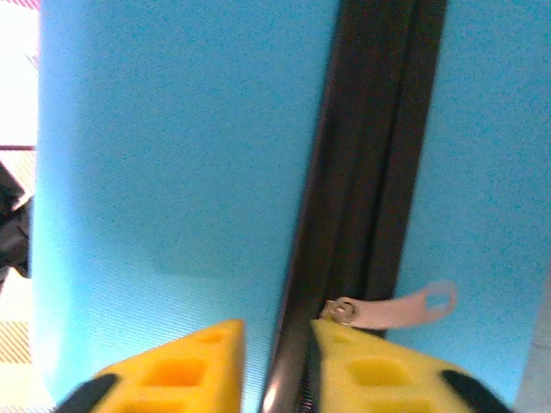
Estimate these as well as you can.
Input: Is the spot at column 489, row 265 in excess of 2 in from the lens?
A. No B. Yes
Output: B
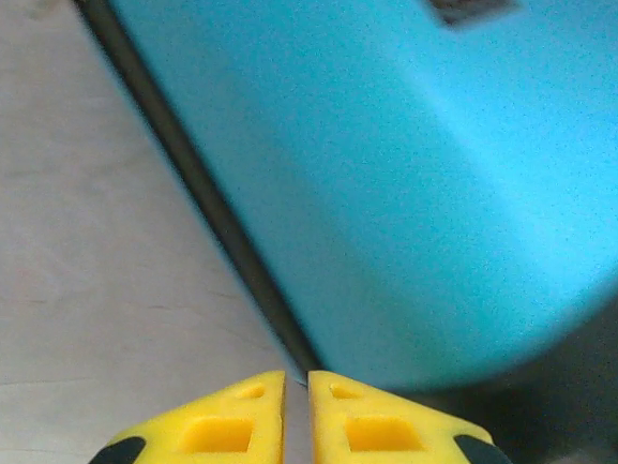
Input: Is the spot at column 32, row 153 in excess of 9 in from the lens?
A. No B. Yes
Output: B
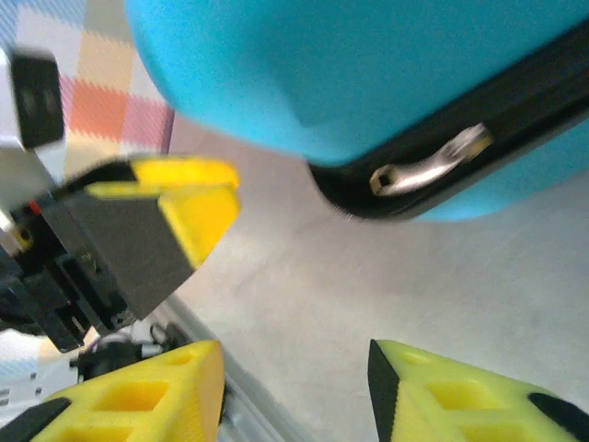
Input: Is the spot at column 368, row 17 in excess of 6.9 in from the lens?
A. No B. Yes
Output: A
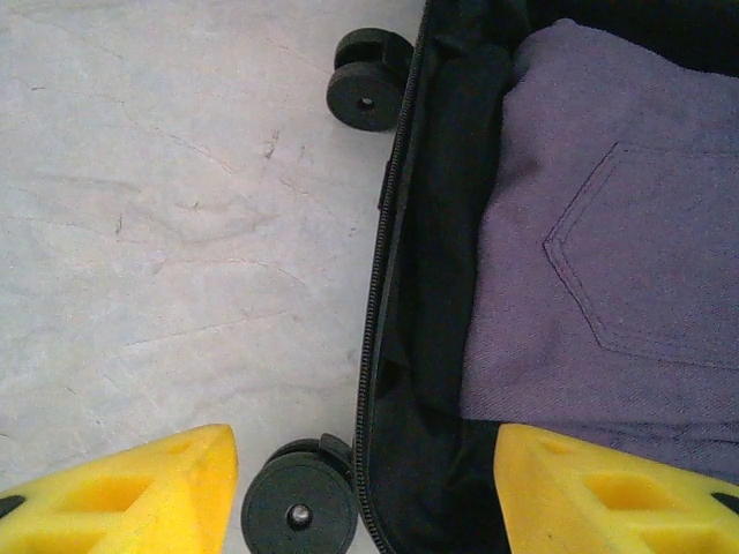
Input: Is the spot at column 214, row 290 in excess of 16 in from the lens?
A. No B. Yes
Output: A
